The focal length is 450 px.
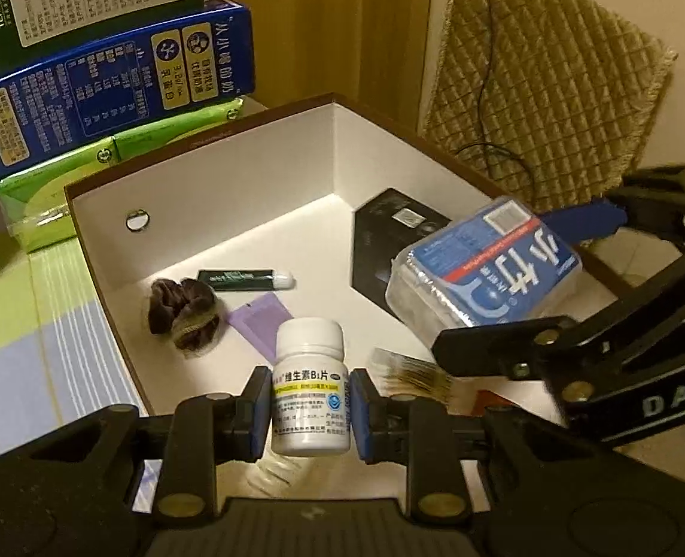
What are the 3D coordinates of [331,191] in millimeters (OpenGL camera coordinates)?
(-11, 89, -453)

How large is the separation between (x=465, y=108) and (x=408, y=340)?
0.61 metres

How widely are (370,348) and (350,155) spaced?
0.590ft

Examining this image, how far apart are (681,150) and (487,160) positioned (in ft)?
1.24

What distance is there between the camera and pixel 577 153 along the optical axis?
25.83 inches

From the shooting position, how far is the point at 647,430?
0.278ft

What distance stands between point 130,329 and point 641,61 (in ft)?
2.42

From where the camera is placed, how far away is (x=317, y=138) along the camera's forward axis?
0.40 metres

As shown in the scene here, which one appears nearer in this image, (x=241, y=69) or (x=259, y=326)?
(x=259, y=326)

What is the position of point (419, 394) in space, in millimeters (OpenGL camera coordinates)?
(50, -74, -275)

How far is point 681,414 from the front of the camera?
0.08 m

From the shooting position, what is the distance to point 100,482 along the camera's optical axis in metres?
0.06

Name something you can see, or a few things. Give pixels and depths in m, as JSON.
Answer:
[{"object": "white pill bottle", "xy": [309, 389], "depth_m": 0.139}, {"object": "purple sachet", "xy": [260, 321], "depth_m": 0.333}, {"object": "floss pack", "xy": [486, 272], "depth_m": 0.171}, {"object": "dark scrunchie", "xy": [185, 314], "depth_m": 0.302}, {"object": "white-lined box", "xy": [225, 170], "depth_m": 0.354}, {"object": "padded chair", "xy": [548, 86], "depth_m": 0.646}]

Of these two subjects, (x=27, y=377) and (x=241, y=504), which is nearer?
(x=241, y=504)

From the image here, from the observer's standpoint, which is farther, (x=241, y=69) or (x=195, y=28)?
(x=241, y=69)

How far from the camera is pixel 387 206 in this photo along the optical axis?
0.32 m

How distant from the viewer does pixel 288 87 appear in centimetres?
70.4

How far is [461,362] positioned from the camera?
0.487 feet
